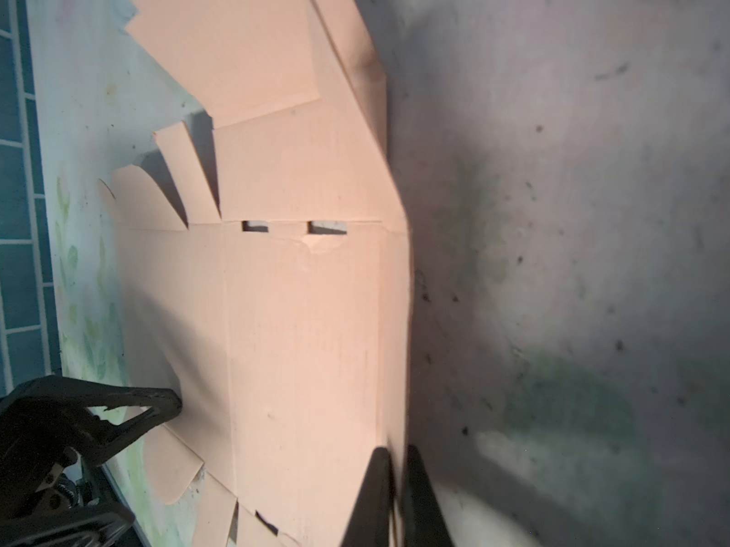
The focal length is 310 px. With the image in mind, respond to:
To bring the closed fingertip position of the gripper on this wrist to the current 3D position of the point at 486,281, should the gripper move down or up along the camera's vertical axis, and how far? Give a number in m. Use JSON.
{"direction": "up", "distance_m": 0.052}

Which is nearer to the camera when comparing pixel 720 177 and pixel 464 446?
pixel 720 177

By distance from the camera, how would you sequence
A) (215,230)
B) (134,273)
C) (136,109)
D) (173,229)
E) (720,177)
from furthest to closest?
(134,273), (136,109), (173,229), (215,230), (720,177)

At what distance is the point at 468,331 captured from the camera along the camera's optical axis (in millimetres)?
89

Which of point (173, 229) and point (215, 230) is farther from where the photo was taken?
point (173, 229)

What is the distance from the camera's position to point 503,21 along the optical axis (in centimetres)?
7.8

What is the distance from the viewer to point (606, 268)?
67 millimetres

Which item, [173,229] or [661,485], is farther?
[173,229]

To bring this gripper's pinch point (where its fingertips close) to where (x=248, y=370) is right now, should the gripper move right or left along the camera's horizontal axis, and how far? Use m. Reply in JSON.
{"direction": "left", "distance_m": 0.065}

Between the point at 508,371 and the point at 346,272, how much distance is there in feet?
0.200

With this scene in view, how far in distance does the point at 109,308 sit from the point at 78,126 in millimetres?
165

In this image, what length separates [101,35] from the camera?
0.874 feet

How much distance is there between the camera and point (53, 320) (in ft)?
1.797

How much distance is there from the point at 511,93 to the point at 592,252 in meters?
0.043

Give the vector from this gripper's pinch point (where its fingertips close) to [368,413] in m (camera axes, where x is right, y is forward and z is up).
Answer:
(-0.005, 0.021, 0.006)

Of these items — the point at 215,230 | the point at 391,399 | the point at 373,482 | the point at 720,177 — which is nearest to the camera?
the point at 720,177

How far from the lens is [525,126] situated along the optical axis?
0.076 meters

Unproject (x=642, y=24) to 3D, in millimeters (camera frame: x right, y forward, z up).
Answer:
(58, 61, 49)

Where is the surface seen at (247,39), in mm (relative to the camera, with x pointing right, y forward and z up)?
(-40, 115, 76)

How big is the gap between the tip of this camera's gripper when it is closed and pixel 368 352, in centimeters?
3.3

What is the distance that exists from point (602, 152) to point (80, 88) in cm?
41.3

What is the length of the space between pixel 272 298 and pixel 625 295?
0.127m

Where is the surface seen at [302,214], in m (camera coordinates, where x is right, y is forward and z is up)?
(-0.023, 0.125, 0.021)

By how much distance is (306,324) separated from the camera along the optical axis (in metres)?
0.129

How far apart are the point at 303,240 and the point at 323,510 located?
0.360ft

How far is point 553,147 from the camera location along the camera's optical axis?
0.073m

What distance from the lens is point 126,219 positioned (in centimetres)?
25.5
